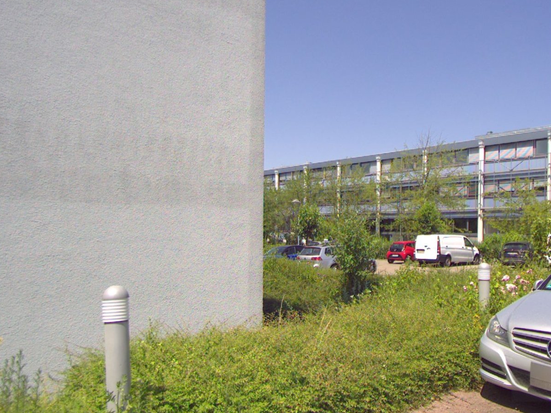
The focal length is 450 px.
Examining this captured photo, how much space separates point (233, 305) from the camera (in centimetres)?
802

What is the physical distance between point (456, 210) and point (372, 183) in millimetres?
11557

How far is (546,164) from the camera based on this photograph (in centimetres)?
3626

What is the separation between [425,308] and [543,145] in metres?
40.7

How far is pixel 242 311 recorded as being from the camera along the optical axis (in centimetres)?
812

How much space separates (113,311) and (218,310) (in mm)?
1763

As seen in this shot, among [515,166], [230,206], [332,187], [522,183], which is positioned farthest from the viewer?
[332,187]

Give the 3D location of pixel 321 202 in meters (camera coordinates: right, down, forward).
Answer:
(5.01, -0.36, 49.44)

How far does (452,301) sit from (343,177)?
4887cm

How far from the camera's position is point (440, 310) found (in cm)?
607

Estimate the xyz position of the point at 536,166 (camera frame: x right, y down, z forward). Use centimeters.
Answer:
(2220, -331, 3738)

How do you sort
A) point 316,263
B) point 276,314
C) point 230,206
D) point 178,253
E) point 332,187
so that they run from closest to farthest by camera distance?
point 178,253 → point 230,206 → point 276,314 → point 316,263 → point 332,187

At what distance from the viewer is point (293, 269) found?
17.5 meters

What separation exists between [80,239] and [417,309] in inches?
187

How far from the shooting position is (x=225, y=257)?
7.96m

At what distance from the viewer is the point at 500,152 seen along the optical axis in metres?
40.0

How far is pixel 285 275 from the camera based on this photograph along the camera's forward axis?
17571mm

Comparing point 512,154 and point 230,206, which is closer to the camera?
point 230,206

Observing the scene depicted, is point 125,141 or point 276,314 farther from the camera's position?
point 276,314

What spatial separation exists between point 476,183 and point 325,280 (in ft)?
102

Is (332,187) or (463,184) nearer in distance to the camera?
(463,184)

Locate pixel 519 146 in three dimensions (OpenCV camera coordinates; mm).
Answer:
(21342, -5074, 38617)

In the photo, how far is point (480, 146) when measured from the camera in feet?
135
